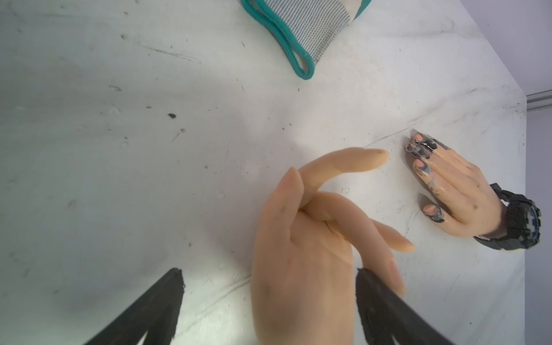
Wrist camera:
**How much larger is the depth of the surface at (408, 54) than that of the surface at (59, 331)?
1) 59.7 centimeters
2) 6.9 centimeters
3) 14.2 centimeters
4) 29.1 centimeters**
3

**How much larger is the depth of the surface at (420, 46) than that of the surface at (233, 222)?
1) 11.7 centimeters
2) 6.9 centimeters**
1

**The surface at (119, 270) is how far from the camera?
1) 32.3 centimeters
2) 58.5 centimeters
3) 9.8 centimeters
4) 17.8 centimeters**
3

